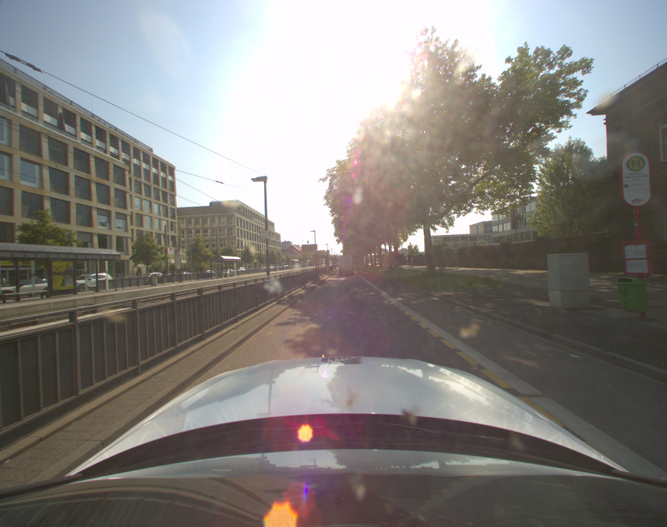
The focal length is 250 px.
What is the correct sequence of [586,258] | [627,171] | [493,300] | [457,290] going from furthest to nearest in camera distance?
[457,290]
[493,300]
[586,258]
[627,171]

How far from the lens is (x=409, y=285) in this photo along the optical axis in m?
14.6

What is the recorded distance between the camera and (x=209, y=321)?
15.9 ft

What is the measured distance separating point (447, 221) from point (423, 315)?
30327 mm

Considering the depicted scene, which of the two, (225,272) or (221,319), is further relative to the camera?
(225,272)

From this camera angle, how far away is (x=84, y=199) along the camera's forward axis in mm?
34770

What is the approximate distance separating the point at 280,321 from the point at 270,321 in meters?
0.26

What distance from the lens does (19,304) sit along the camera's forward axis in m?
10.9

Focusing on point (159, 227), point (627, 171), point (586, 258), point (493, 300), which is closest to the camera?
point (627, 171)

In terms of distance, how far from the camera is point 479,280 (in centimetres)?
1413

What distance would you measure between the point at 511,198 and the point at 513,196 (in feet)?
4.15

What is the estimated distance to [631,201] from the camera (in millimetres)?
5399

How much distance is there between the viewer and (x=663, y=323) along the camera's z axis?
4.92 meters

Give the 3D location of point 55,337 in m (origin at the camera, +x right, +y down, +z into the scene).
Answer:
(-5.44, 1.44, 4.80)

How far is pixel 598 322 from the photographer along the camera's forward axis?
525 centimetres

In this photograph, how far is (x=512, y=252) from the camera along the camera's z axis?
23178mm

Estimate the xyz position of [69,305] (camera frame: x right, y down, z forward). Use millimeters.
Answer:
(-12956, 2086, 12037)

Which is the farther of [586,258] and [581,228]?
[581,228]

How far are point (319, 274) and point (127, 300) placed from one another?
15.0 metres

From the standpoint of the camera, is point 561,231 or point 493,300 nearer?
point 493,300

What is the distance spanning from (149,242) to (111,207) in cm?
887

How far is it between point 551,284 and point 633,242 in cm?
194

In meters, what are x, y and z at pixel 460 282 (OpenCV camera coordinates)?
(6.52, 1.10, 13.27)
